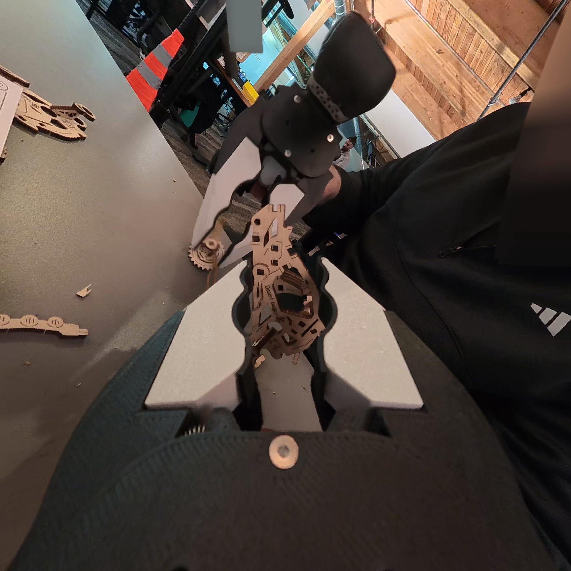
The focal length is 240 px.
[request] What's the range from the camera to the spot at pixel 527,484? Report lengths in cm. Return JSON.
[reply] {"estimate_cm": 21.2}
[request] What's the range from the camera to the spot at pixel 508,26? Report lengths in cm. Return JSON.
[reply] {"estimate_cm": 256.8}
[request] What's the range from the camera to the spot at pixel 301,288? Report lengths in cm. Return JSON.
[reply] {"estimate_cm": 13.2}
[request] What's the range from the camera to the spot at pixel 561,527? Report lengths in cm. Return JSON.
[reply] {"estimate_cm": 19.8}
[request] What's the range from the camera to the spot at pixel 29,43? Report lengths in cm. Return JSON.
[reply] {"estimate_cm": 22.3}
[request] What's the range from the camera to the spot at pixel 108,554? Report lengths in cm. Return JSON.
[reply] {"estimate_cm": 3.8}
